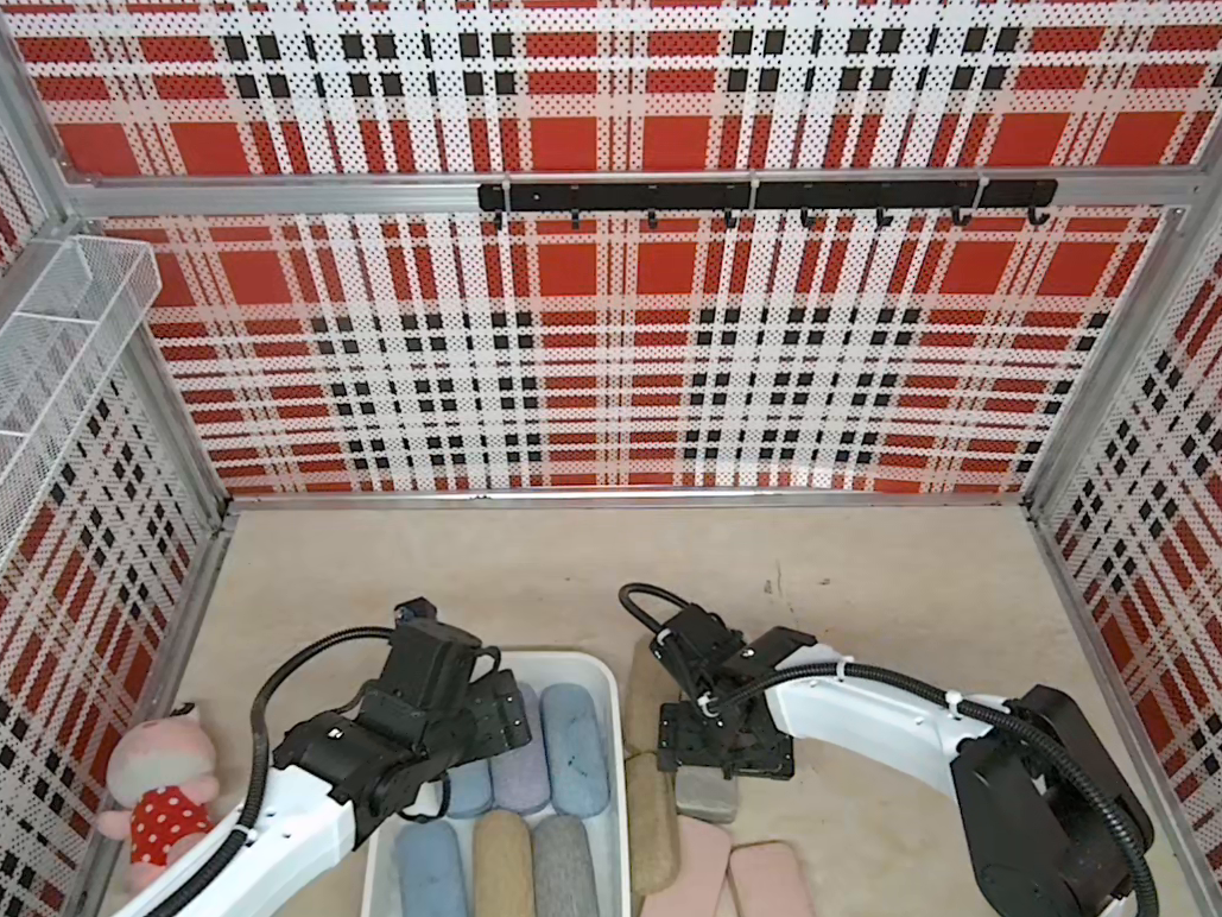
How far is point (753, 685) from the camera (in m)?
0.657
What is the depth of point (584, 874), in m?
0.863
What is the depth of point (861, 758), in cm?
61.4
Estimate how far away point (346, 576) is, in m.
1.155
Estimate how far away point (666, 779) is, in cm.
91.8
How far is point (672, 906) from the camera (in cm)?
84.3
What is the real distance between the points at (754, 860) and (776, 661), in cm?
30.0
